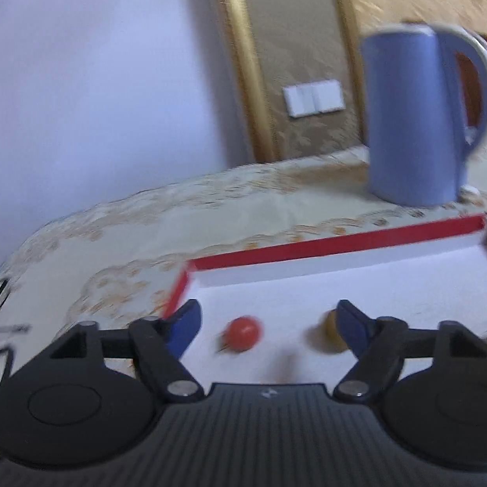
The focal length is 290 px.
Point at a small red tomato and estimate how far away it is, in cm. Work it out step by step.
Position in the image: (243, 331)
Opposite edges: (227, 326), (258, 341)
Span in pixels = sqrt((258 - 227)^2 + (341 - 326)^2) = 34 px
Physical span: about 2.5 cm
Depth = focal length * physical span / span in pixels = 290 * 2.5 / 34 = 21.3 cm
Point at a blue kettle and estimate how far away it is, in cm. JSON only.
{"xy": [419, 147], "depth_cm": 30.4}
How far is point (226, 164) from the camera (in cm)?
90.2
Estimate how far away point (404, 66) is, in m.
0.27
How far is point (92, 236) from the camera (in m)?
0.47
